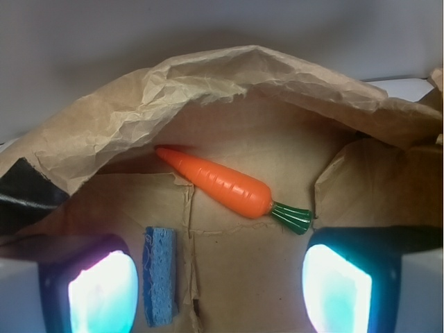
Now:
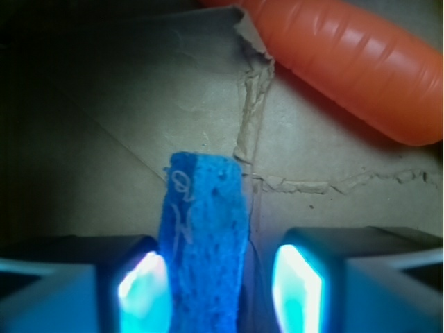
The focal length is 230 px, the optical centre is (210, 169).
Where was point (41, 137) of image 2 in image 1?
[97, 219]
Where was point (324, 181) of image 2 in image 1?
[221, 231]
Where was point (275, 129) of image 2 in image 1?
[198, 210]
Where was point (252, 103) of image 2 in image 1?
[186, 201]
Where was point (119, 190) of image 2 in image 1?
[135, 240]
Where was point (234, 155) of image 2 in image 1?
[180, 223]
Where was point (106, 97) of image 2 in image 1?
[125, 201]
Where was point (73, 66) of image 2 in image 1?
[108, 186]
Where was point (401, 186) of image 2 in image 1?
[256, 230]
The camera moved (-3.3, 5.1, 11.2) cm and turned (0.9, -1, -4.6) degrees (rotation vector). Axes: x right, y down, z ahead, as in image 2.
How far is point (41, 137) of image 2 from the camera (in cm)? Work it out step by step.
Match in image 1: (97, 219)
Lens distortion: too large to triangulate
Depth ≈ 8.4 cm
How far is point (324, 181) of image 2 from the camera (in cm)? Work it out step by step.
Match in image 1: (221, 231)
Lens distortion: small
With the camera's turn undone = (221, 231) rotated by (-0.9, 1, 4.6) degrees = (220, 236)
Shift in x = 220 − 324 = -104 px
Pixels from centre = 220 − 210 = 10 px
Depth = (focal length × move right − pixels from centre × move ahead) / shift = (230 × (-3.3) − 10 × 11.2) / (-104) = (-759 − 112) / (-104) = -871 / (-104) = 8.4 cm
